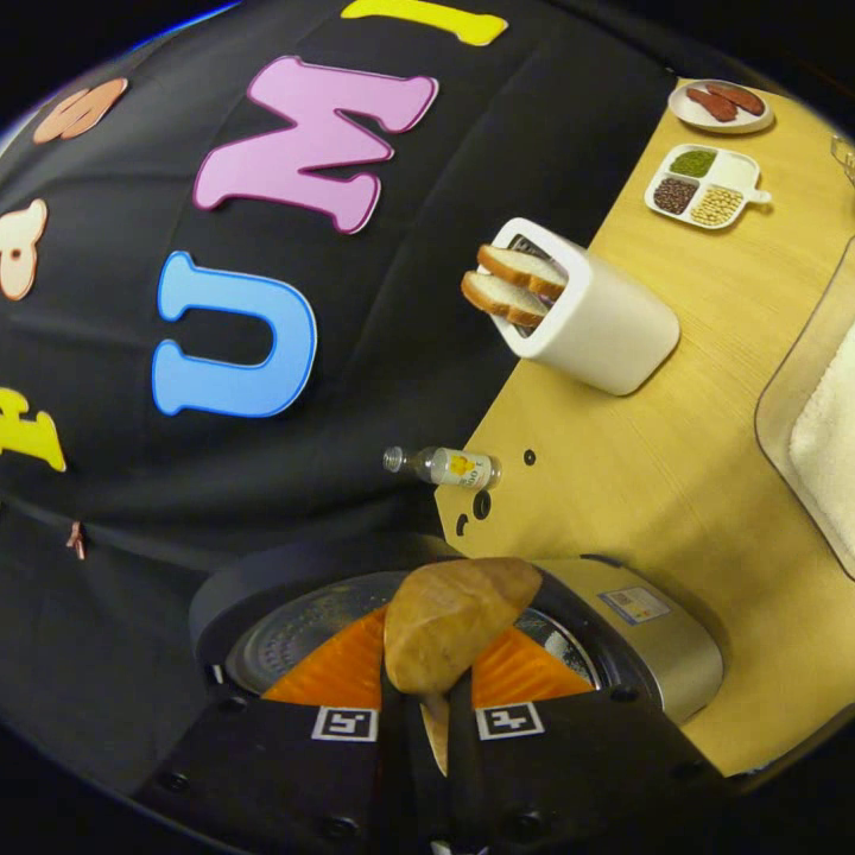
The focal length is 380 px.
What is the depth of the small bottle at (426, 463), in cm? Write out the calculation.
Physical span ≈ 19.0 cm
Opposite edges: (383, 458), (500, 474)
Apparent span = √((500 − 383)² + (474 − 458)²) = 118 px
Distance from the camera = focal length × physical span / apparent span = 380 × 19.0 / 118 = 61.2 cm
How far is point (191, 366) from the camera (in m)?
0.579
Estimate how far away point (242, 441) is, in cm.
66.8
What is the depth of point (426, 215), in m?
0.493
